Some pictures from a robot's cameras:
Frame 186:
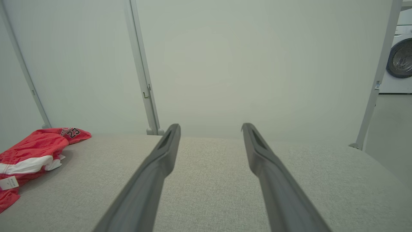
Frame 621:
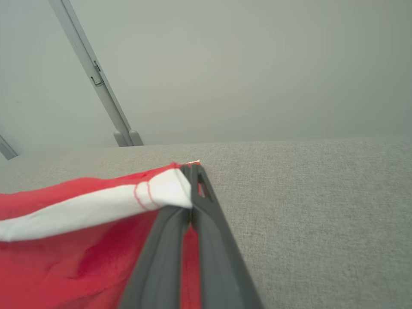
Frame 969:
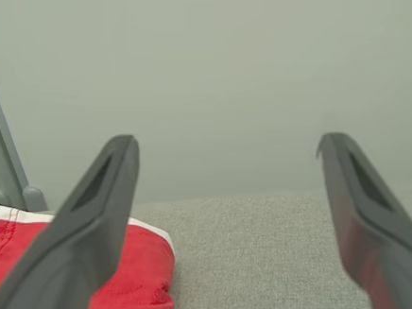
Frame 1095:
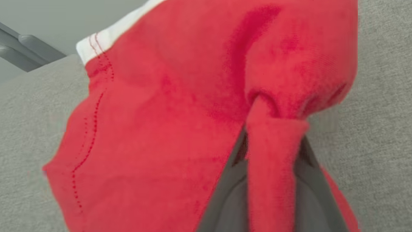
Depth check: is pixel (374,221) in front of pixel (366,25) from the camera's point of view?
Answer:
yes
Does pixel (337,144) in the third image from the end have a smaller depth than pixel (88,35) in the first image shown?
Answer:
yes
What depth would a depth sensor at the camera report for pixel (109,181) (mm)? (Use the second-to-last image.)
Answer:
around 92 mm
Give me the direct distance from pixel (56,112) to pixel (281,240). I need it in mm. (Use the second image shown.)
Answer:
around 925 mm
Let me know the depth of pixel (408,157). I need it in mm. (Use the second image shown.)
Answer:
around 239 mm
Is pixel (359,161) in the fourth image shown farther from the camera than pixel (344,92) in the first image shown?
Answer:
no
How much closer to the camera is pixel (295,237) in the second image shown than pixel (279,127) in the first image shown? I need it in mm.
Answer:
488 mm
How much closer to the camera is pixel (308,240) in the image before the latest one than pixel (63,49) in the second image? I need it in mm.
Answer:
211 mm
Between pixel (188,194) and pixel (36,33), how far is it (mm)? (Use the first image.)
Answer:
around 1267 mm
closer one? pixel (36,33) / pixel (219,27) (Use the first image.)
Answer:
pixel (219,27)
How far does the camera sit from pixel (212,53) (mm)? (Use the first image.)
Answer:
around 651 mm
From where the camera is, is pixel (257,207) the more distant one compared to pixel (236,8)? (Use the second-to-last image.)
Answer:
no
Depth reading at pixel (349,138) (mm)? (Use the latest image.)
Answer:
around 126 mm
